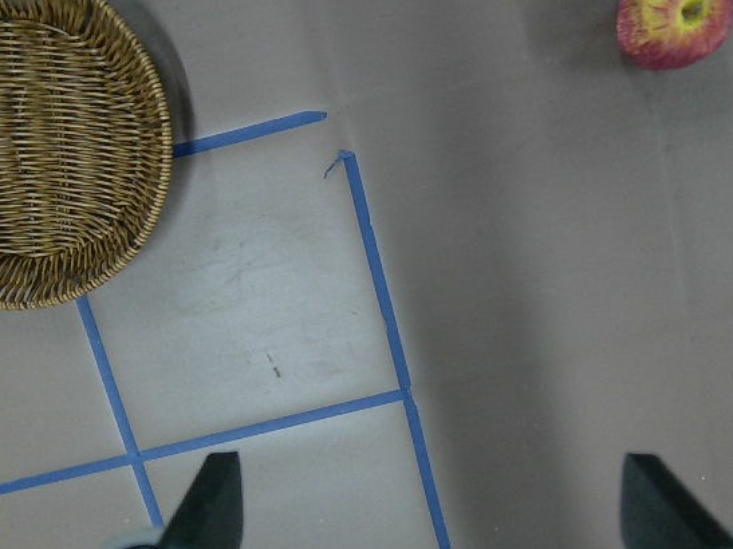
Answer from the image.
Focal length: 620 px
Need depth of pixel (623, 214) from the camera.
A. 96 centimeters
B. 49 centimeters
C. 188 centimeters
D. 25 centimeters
B.
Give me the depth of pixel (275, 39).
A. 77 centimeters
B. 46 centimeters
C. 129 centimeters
B.
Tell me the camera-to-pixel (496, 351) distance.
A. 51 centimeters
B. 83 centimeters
A.
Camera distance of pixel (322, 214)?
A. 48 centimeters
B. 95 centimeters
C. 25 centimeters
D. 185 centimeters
A.
